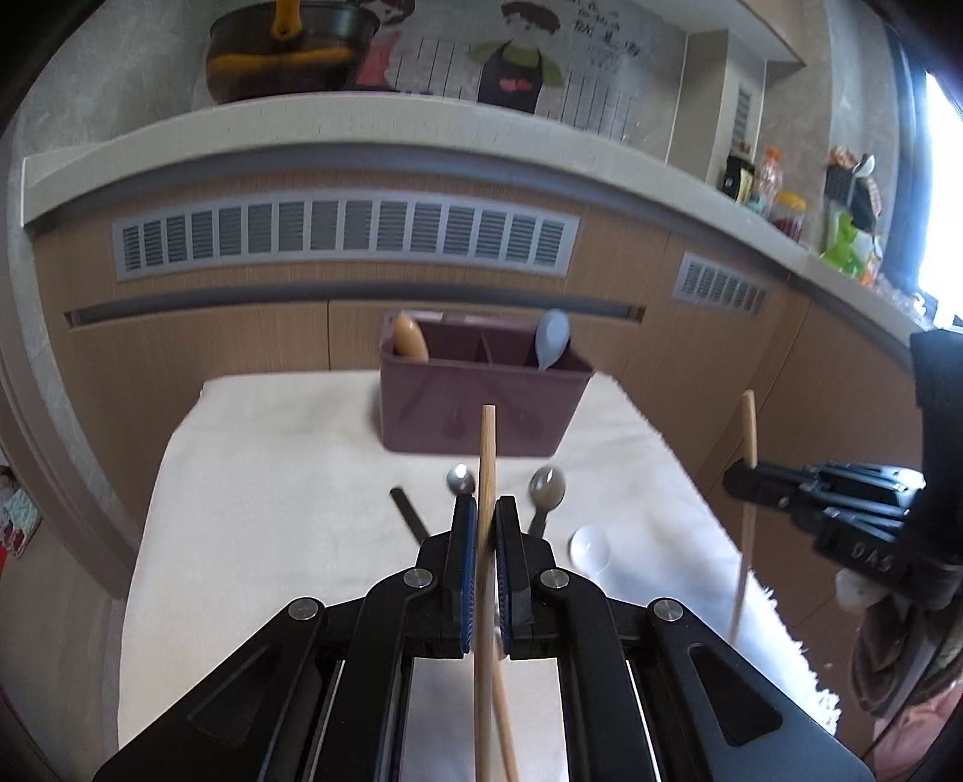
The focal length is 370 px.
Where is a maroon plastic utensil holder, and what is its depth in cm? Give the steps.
Pixel: (413, 405)
Opposite edges: (380, 380), (582, 392)
Apparent size = √((582 − 380)² + (392 − 380)²) = 202 px
True size ≈ 17.6 cm
Depth = focal length × true size ÷ apparent size = 370 × 17.6 ÷ 202 = 32.2 cm
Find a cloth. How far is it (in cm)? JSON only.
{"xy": [272, 506], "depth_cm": 26.6}
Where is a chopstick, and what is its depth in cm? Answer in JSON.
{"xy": [750, 446], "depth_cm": 16.0}
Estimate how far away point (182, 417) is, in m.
0.406
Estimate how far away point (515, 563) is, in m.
0.086
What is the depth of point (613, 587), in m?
0.257
